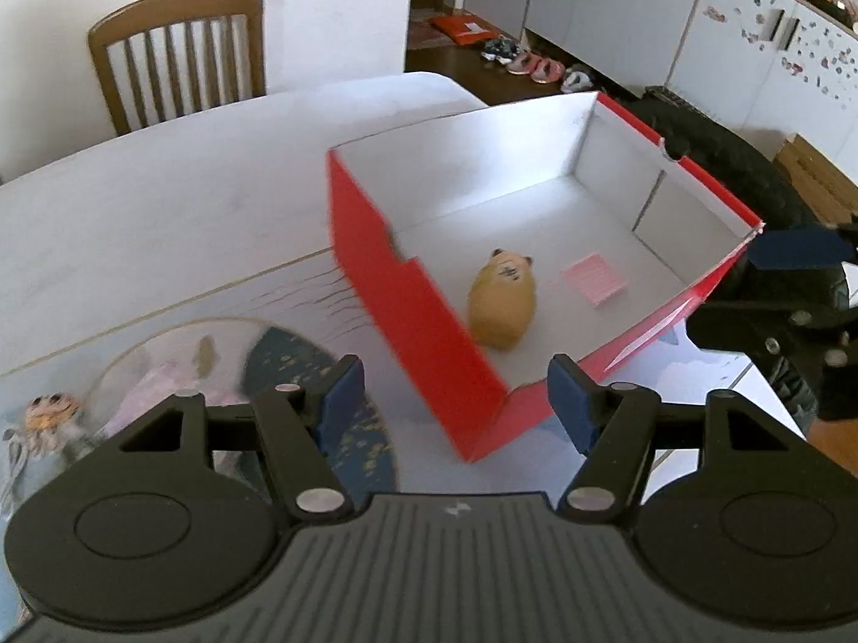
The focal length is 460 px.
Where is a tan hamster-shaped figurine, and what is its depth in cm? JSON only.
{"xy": [502, 306], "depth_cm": 31.0}
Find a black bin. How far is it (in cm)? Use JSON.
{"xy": [739, 177], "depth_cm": 53.9}
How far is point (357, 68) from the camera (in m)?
1.265
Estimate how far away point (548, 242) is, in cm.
41.5
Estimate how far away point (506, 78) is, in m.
2.296
